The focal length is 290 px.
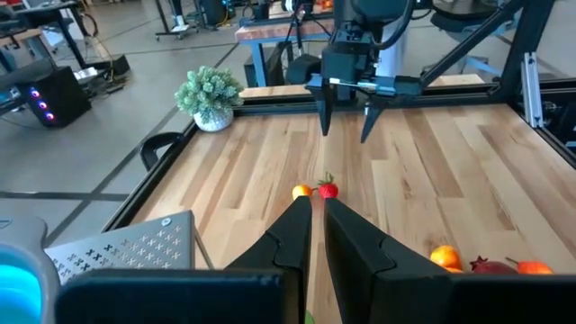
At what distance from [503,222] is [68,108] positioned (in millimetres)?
3961

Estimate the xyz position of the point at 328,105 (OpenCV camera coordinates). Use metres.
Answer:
(0.058, -0.086, 0.429)

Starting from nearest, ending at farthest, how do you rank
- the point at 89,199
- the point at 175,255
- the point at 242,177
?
the point at 175,255
the point at 242,177
the point at 89,199

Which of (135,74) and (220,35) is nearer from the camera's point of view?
(135,74)

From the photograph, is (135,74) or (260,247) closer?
(260,247)

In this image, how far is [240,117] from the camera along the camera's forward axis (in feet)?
2.506

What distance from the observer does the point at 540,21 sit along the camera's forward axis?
541 millimetres

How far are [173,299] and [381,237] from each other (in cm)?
5.3

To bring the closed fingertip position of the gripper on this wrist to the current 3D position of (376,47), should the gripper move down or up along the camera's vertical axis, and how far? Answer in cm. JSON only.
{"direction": "up", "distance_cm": 16.3}

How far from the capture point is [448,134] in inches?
23.05

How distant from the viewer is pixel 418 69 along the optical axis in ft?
9.259

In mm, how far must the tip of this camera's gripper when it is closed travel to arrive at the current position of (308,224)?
27

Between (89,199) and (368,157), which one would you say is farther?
(89,199)

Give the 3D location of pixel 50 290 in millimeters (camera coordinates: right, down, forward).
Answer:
(-120, 63, 144)

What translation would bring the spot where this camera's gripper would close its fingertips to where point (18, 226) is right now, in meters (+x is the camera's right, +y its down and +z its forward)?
(-0.187, 0.021, 0.078)

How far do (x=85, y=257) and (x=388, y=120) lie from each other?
0.601m

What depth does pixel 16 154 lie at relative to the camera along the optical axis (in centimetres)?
272.6

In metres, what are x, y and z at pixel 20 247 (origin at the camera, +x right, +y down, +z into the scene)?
(-0.160, 0.050, 0.171)

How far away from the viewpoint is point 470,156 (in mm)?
522

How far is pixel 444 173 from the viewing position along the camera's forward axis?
1.628 feet

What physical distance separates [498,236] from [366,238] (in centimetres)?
41.3

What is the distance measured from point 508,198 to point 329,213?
46.7 centimetres

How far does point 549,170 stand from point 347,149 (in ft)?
1.083

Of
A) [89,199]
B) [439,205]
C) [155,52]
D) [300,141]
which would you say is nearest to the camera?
[439,205]

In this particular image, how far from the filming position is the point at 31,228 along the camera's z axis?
0.185 m

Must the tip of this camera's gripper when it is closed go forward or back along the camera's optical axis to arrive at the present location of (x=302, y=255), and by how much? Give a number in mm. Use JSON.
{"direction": "back", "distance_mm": 45}

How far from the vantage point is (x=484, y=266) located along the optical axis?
31.3 cm
